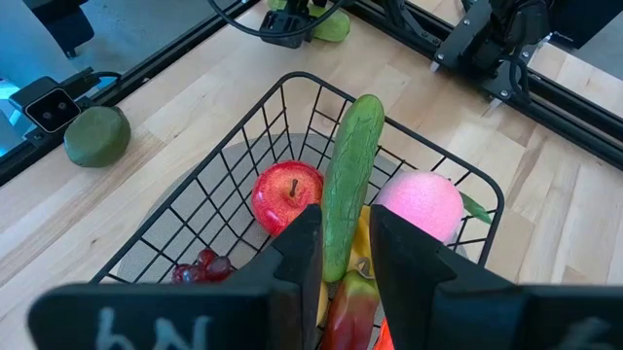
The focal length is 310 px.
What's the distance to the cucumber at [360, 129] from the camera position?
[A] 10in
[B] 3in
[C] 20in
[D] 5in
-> [A]
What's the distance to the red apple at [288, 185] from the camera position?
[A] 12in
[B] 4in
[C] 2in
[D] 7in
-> [A]
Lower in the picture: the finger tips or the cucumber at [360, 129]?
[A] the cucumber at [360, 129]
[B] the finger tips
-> [B]
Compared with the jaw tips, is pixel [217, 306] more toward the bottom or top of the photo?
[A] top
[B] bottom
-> [B]
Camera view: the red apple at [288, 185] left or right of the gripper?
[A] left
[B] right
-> [A]
